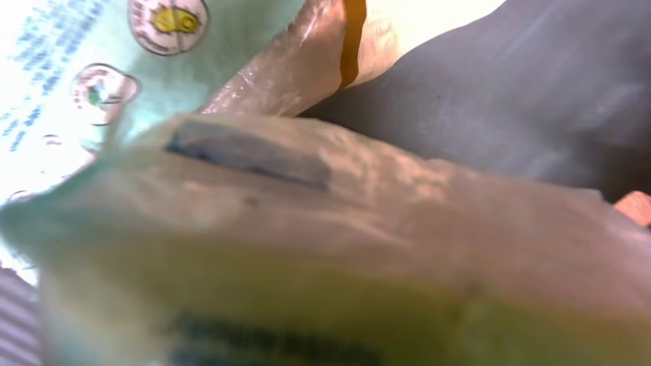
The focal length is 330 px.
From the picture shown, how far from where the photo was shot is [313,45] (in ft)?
0.266

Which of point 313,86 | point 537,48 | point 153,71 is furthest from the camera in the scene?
point 537,48

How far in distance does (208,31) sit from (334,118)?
0.253ft

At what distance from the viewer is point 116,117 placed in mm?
66

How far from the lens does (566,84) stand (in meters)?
0.123

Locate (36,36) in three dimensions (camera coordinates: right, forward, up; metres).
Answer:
(-0.055, 0.062, 0.028)

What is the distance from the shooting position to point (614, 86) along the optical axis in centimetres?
12.1

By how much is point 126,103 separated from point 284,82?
36mm

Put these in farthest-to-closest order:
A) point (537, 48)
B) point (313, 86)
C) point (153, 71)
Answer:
1. point (537, 48)
2. point (313, 86)
3. point (153, 71)

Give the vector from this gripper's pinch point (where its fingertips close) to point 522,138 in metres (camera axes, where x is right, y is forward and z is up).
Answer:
(0.080, 0.037, 0.052)

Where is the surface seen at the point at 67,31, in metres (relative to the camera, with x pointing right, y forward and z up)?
(-0.048, 0.060, 0.028)

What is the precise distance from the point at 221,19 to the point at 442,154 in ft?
0.343

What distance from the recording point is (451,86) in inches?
5.01

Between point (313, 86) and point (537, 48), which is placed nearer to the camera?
point (313, 86)

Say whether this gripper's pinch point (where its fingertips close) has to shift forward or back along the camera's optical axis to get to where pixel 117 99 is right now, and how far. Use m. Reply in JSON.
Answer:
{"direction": "back", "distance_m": 0.032}

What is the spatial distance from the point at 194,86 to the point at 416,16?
2.56 inches

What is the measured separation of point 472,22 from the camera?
4.64 inches

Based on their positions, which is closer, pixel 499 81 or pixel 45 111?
pixel 45 111

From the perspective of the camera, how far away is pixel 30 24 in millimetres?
61

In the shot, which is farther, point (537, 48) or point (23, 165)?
point (537, 48)

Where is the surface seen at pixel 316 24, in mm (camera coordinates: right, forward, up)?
(-2, 77, 37)

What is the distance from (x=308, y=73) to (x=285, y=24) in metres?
0.017

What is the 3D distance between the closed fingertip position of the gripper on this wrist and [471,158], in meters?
0.087

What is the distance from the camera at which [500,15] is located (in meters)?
0.116

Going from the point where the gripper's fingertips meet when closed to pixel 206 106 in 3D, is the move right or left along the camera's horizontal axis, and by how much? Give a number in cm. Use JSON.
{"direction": "left", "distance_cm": 2.7}

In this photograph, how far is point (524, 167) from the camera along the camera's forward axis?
136 millimetres

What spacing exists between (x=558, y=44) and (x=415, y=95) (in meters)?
0.053
